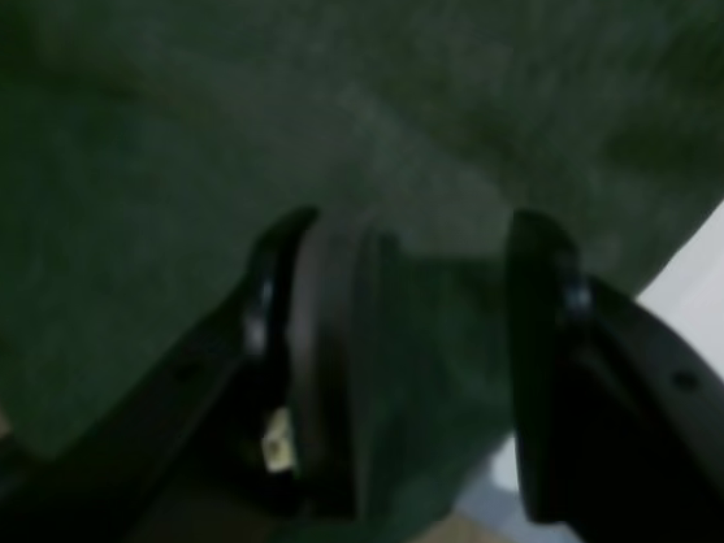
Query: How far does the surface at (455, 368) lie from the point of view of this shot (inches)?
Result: The depth is 5.9 inches.
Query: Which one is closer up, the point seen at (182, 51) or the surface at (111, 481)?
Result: The surface at (111, 481) sits closer.
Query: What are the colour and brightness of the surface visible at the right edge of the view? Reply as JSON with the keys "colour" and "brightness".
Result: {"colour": "white", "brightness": "bright"}
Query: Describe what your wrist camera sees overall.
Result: A dark green, fabric-like material fills most of the dim, blurry view. Two black gripper fingers reach in from the lower part of the image, and a white surface shows at the right. There is also a small patch of brownish surface at the bottom.
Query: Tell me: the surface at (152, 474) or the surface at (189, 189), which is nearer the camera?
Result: Going with the surface at (152, 474).
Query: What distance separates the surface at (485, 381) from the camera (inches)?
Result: 5.9 inches, roughly.
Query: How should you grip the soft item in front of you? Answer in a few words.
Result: Pinch a fold gently between the fingers.
